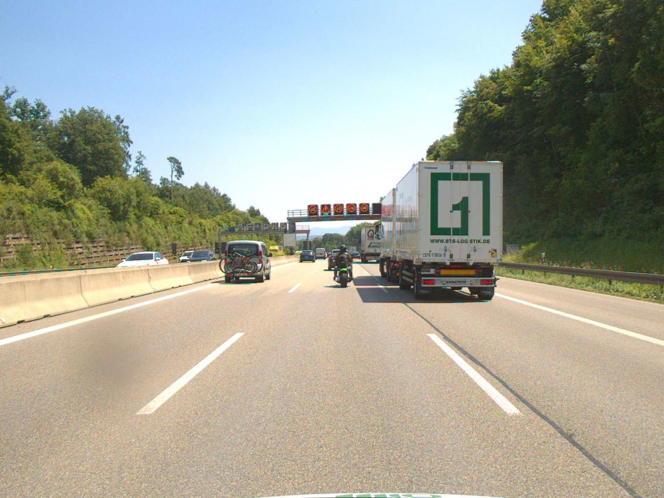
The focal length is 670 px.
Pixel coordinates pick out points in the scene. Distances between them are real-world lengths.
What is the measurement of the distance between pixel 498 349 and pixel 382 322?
4.02m

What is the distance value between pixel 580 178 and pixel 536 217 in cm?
1283

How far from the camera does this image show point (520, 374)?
8.38 metres

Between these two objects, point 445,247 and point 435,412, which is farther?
point 445,247

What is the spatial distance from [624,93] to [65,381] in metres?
44.7

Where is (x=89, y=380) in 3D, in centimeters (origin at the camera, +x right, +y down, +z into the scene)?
(-284, 146, 795)

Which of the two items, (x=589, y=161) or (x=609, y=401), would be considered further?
(x=589, y=161)

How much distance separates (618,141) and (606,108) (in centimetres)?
467

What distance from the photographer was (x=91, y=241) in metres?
80.9

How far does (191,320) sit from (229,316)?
3.18 ft

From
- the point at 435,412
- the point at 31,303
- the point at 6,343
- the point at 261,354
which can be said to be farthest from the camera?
the point at 31,303

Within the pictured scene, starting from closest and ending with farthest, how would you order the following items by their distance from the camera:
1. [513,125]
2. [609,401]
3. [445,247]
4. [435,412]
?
[435,412], [609,401], [445,247], [513,125]

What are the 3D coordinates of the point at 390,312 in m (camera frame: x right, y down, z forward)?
(1.43, 1.48, 16.37)

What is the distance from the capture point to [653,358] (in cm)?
936

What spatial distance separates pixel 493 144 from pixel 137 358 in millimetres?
74429

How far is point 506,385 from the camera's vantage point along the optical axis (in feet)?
25.1

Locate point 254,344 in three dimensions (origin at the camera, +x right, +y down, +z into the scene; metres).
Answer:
(-1.23, 1.45, 10.76)

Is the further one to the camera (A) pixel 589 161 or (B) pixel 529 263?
(A) pixel 589 161

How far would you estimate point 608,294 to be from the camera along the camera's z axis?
74.4 feet

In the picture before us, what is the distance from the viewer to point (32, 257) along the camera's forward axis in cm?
6432

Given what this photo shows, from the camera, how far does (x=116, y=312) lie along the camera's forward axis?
16.3 m

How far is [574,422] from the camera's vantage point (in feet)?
19.5

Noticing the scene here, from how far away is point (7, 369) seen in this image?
8.67 metres
